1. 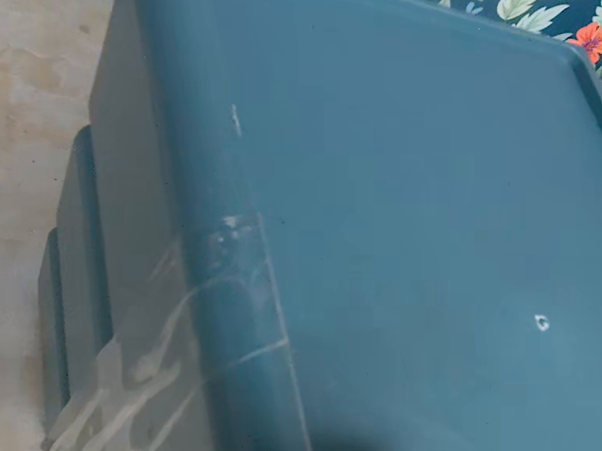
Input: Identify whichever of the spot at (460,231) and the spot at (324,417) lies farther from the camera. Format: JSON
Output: {"answer": "spot at (460,231)"}
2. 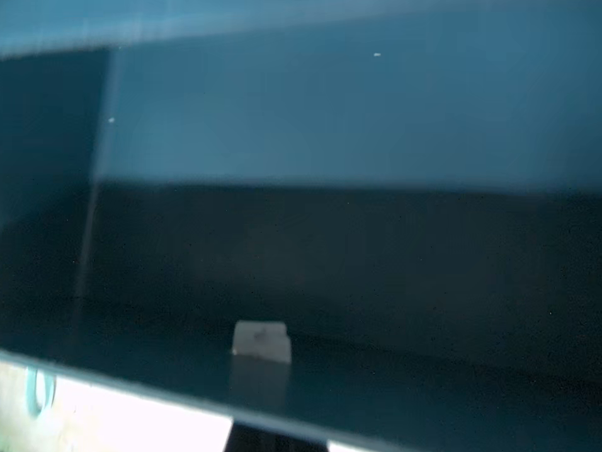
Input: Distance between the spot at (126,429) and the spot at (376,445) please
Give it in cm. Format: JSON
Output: {"answer_cm": 29}
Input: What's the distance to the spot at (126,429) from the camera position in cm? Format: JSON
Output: {"answer_cm": 32}
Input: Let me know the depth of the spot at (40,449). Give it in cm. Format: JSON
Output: {"answer_cm": 34}
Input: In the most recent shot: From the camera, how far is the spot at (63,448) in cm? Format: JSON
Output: {"answer_cm": 33}
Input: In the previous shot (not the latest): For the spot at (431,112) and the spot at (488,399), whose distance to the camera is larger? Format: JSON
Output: {"answer": "spot at (431,112)"}
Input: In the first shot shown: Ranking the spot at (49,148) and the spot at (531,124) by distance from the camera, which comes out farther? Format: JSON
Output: {"answer": "spot at (49,148)"}
